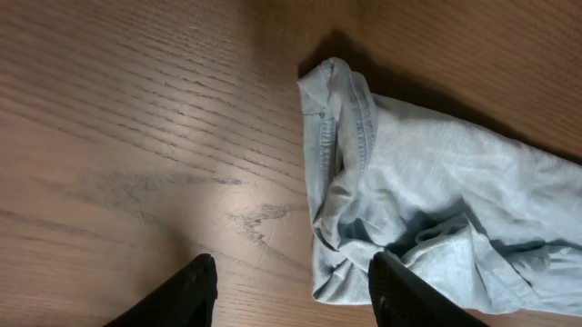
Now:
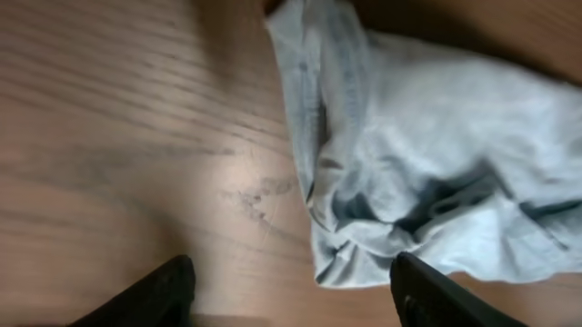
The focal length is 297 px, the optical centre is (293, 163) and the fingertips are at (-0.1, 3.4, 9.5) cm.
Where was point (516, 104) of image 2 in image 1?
[486, 157]
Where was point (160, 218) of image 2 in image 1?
[174, 235]
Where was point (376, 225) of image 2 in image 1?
[370, 247]
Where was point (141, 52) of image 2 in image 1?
[176, 103]
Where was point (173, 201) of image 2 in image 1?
[186, 221]
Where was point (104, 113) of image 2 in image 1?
[140, 148]
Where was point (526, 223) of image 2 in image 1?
[496, 258]
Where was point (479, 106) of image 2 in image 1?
[457, 156]
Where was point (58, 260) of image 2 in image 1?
[85, 268]
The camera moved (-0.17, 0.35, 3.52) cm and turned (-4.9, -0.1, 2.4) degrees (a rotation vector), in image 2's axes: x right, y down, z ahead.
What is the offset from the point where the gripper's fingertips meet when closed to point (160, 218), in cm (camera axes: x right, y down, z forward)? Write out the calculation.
In image 1: (174, 235)
Lens distortion: small
Without the rotation = (174, 235) rotated by (4.9, 0.1, -2.4) degrees = (179, 213)
Parallax in x = 179 - 160 = 19 px
Pixels from centre = 179 - 293 = -114 px
Depth = (focal length * move right - pixels from centre * move ahead) / parallax = (297 * (-0.17) - (-114) * 3.52) / 19 = (-50.49 - (-401.28)) / 19 = 350.79 / 19 = 18.5 cm
Right of the camera = (x - centre x) * depth / focal length = (160 - 293) * 18.5 / 297 = -8.3 cm
Down from the camera = (y - centre y) * depth / focal length = (218 - 163) * 18.5 / 297 = 3.4 cm
From the fingertips = (right, down, depth) - fingertips = (-8.3, 3.4, 18.5) - (-0.1, 3.4, 9.5) = (-8.2, 0.0, 9.0) cm
If I closed now, would that point be between the fingertips? no
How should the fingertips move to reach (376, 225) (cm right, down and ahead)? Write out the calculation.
In image 1: (370, 247)
Lens distortion: small
Without the rotation = (370, 247) rotated by (4.9, 0.1, -2.4) degrees = (372, 217)
Parallax in y = 217 - 225 = -8 px, too small to triangulate
Estimated depth ≈ 18.5 cm
Right of the camera = (x - centre x) * depth / focal length = (376 - 293) * 18.5 / 297 = 5.2 cm
Down from the camera = (y - centre y) * depth / focal length = (225 - 163) * 18.5 / 297 = 3.9 cm
From the fingertips = (right, down, depth) - fingertips = (5.2, 3.9, 18.5) - (-0.1, 3.4, 9.5) = (5.3, 0.5, 9.0) cm
If I closed now, would that point be between the fingertips? no
